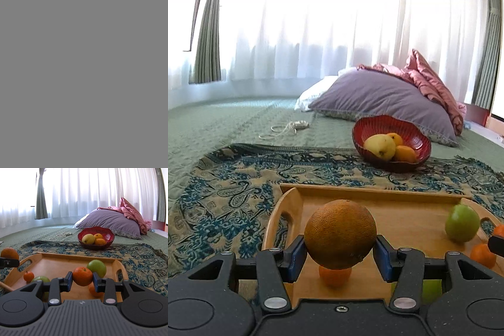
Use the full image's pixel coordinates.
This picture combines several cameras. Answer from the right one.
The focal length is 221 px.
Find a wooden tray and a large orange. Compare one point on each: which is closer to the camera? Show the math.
Wooden tray: at (372, 192), depth ~ 37.4 cm
Large orange: at (340, 234), depth ~ 12.4 cm
Comparison: 12.4 < 37.4
Closer to the camera: large orange
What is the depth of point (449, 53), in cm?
133.1
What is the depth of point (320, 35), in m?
1.27
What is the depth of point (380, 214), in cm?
34.5
